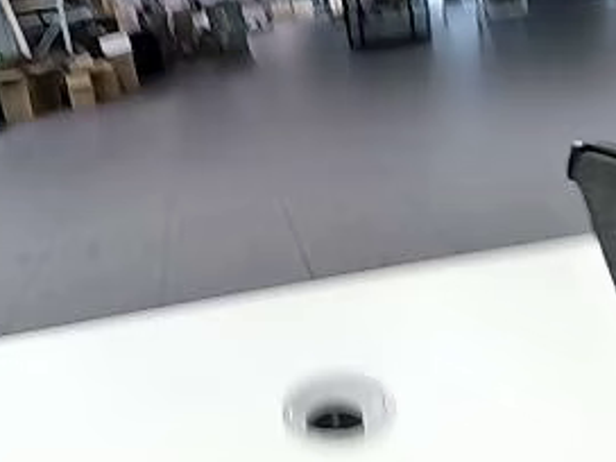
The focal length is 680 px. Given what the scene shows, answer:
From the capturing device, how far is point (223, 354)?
0.46 m

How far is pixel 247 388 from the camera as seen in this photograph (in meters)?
0.42

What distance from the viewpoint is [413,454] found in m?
0.35

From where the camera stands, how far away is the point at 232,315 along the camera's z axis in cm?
51.5

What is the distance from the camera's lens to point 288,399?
40.4 centimetres
